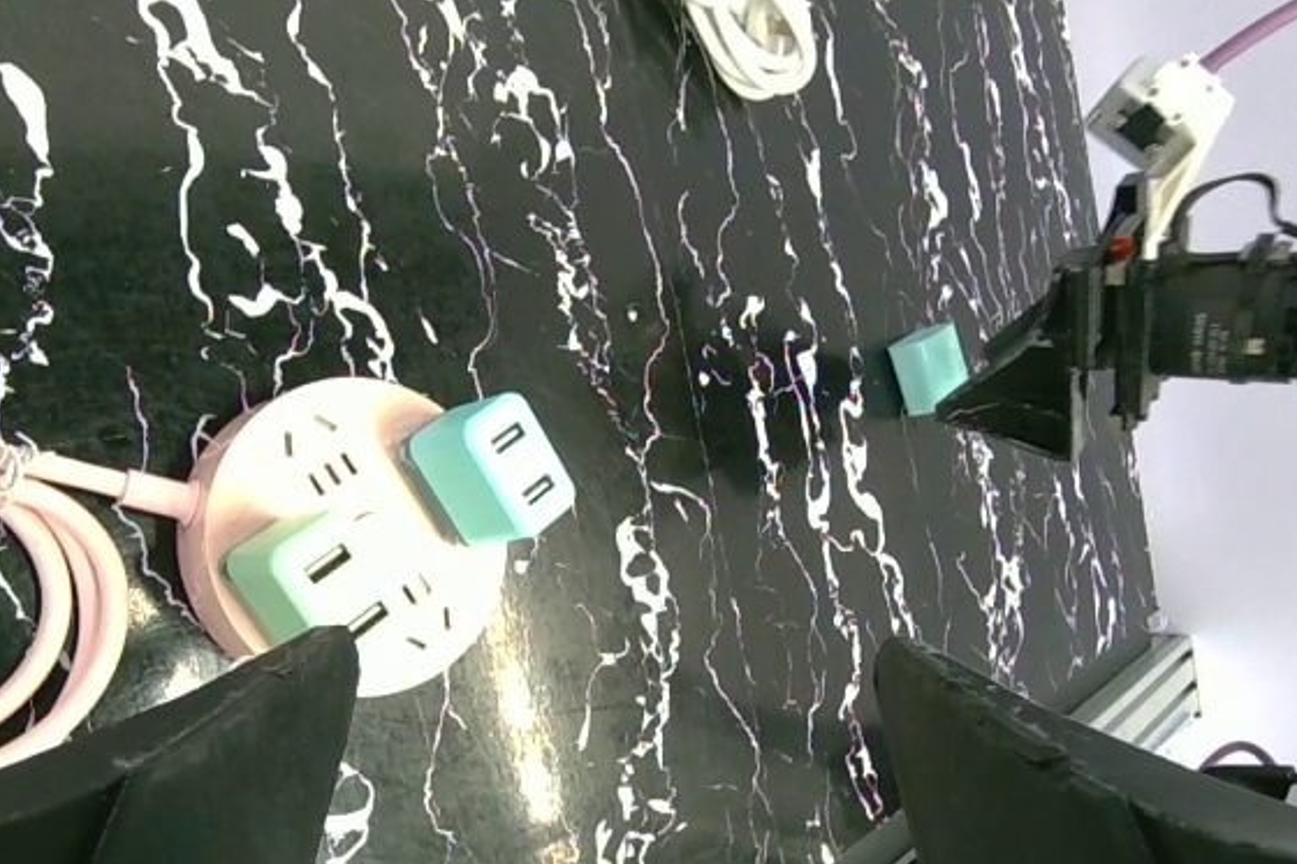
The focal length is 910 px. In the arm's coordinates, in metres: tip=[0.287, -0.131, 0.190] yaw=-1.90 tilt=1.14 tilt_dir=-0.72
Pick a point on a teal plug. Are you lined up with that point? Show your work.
Teal plug: pixel (932, 369)
Spot straight below the gripper: (252, 652)
Gap right in the image ≈ 0.355 m
Gap up in the image ≈ 0.166 m
Image right, in the arm's axes = (cos(yaw), sin(yaw)) = (cos(-1.90), sin(-1.90)) = (-0.323, -0.946)
Image up, in the arm's axes = (-sin(yaw), cos(yaw)) = (0.946, -0.323)
Move = gap right · image right + gap up · image up = 0.355 · (-0.323, -0.946) + 0.166 · (0.946, -0.323) = (0.042, -0.389) m
New position = tip + move = (0.287, -0.131) + (0.042, -0.389) = (0.329, -0.520) m
Distance to move = √(0.042² + (-0.389)²) = 0.391 m
Lined up (within 0.02 m)? 0.391 ≥ 0.02, so no
